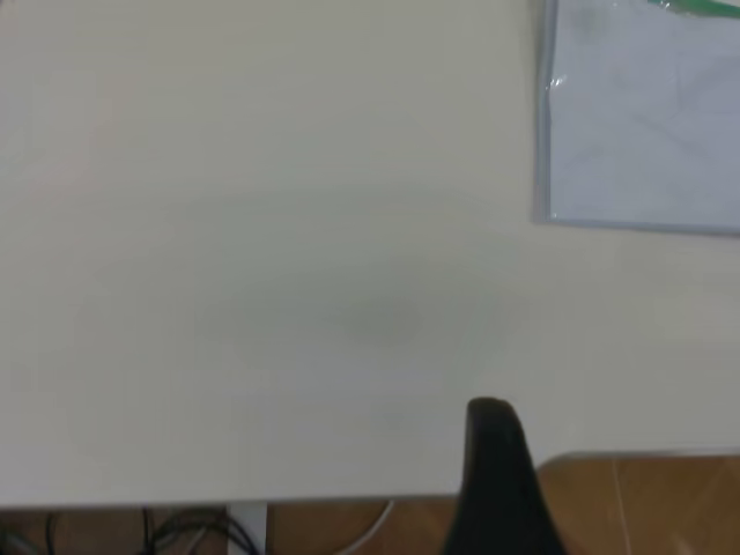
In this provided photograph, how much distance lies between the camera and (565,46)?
1.852 ft

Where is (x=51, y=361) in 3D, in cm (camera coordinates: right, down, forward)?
(-20.6, 4.8, 45.1)

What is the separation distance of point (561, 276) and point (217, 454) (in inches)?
9.96

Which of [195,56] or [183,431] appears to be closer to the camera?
[183,431]

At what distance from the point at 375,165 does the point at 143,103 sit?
0.592 ft

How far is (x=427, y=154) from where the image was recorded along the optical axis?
52.3 cm

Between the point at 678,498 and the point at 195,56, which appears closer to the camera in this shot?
the point at 195,56

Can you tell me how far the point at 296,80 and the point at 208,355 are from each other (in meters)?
0.227

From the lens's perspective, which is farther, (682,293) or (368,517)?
(368,517)

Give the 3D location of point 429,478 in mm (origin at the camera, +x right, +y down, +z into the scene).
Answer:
(31, 116, 428)

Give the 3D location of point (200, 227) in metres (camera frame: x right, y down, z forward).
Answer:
(-0.123, -0.041, 0.493)

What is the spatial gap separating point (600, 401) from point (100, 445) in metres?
0.309

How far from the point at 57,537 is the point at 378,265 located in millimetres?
966

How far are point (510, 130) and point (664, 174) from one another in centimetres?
11.5

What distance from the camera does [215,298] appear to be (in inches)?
18.57

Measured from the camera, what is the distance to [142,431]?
0.434 metres

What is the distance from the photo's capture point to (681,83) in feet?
1.812

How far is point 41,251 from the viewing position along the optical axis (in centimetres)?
48.2

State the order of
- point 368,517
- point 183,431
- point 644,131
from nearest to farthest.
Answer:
point 183,431
point 644,131
point 368,517

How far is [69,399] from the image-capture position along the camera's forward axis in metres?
0.441

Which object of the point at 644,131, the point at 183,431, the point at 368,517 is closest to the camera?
the point at 183,431

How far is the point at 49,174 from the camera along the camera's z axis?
507 mm

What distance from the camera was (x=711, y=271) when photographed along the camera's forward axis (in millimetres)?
490
